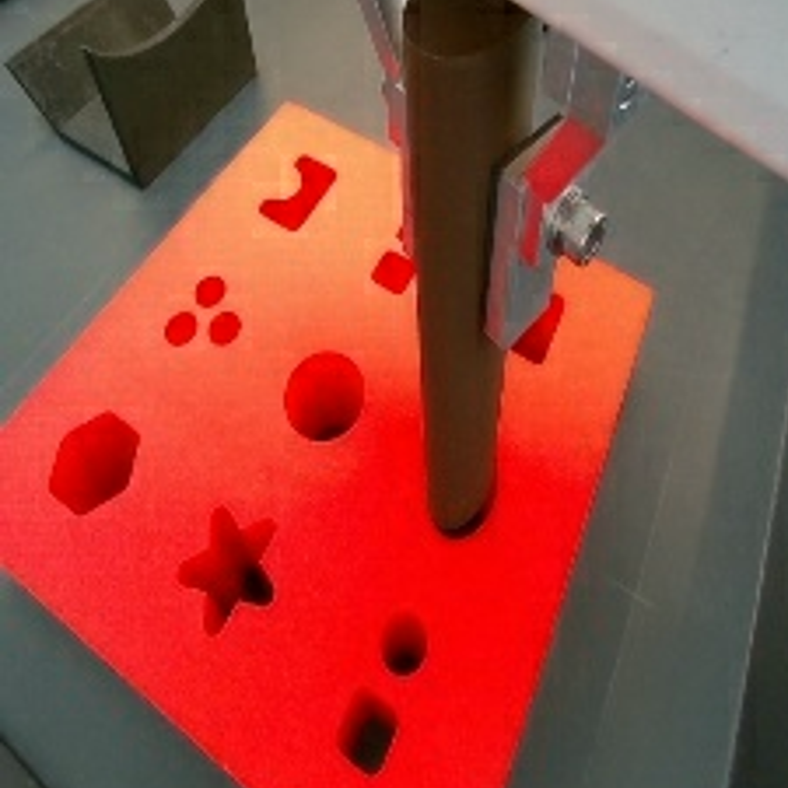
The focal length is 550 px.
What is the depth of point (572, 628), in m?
0.252
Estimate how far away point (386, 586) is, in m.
0.207
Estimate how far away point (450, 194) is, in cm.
11.4
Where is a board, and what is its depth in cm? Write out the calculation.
Position in the image: (141, 344)
Endpoints: (73, 351), (558, 601)
Apparent size = sqrt((558 - 73)^2 + (601 - 351)^2) = 546 px
Actual size: about 22.6 cm
Depth = focal length * actual size / apparent size = 550 * 22.6 / 546 = 22.8 cm
